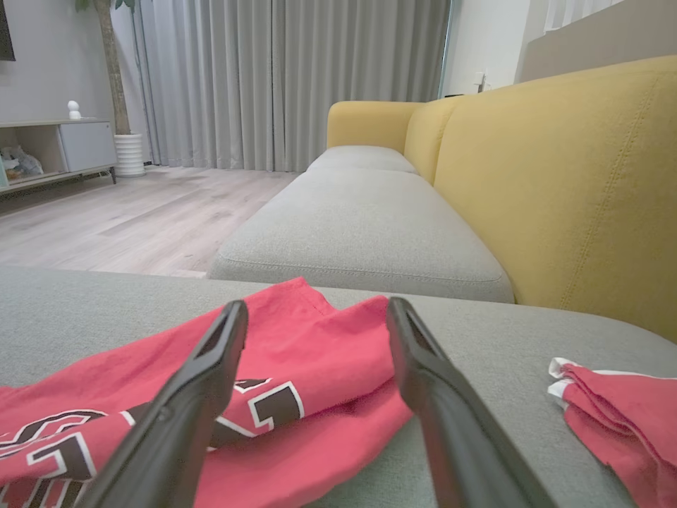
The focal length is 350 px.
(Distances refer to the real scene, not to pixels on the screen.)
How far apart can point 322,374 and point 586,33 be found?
1374 millimetres

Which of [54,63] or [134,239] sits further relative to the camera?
[54,63]

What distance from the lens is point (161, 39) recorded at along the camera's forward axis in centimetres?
329.4

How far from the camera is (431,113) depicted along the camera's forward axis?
5.935 feet

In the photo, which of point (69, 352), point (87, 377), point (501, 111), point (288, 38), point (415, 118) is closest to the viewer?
point (87, 377)

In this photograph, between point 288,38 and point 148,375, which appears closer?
point 148,375

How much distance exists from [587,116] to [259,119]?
131.94 inches

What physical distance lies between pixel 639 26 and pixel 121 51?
371.6 centimetres

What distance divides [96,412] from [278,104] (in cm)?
360.6

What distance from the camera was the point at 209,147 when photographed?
3.608 m

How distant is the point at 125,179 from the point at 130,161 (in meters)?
0.180

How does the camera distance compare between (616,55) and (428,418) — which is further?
(616,55)

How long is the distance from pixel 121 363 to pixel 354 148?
2.375 meters

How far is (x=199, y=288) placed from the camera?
0.411 m

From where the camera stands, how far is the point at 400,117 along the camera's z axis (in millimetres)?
2582

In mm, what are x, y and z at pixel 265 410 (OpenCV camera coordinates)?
(-39, 85, 180)

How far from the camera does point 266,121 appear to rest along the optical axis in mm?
3483

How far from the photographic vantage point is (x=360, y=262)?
603 millimetres

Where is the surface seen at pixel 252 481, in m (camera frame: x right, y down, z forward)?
(-0.042, 0.111, 0.158)

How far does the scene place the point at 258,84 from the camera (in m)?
3.374

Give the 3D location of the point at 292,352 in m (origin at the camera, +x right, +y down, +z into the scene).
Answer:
(-0.037, 0.078, 0.269)

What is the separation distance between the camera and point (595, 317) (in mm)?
445

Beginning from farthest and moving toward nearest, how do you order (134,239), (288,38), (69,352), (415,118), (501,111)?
(288,38) > (415,118) > (134,239) > (501,111) > (69,352)
